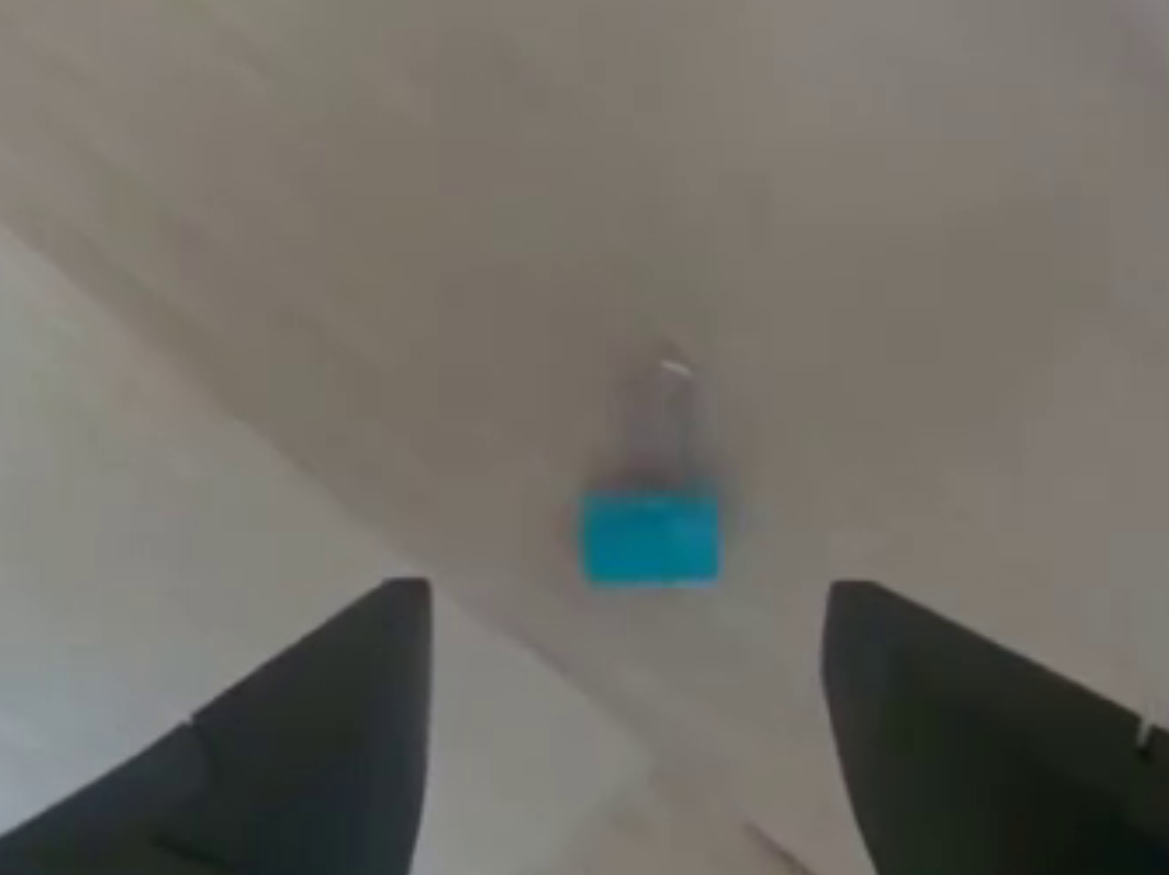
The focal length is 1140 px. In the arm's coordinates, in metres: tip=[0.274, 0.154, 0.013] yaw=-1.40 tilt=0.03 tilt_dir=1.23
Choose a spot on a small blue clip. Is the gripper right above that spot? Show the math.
Small blue clip: at (649, 537)
Spot straight below the gripper: (650, 555)
Offset right in the picture ≈ 0.000 m
Offset up in the picture ≈ 0.002 m
Picture right, in the arm's axes = (cos(yaw), sin(yaw)) = (cos(-1.40), sin(-1.40)) = (0.170, -0.985)
Picture up, in the arm's axes = (-sin(yaw), cos(yaw)) = (0.985, 0.170)
Move = offset right * picture right + offset up * picture up = 0.000 * (0.170, -0.985) + 0.002 * (0.985, 0.170) = (0.002, 0.000) m
Goal = tip + move = (0.274, 0.154) + (0.002, 0.000) = (0.276, 0.154) m
Distance to move = sqrt(0.002^2 + 0.000^2) = 0.002 m
Lined up (within 0.02 m)? 0.002 < 0.02, so yes
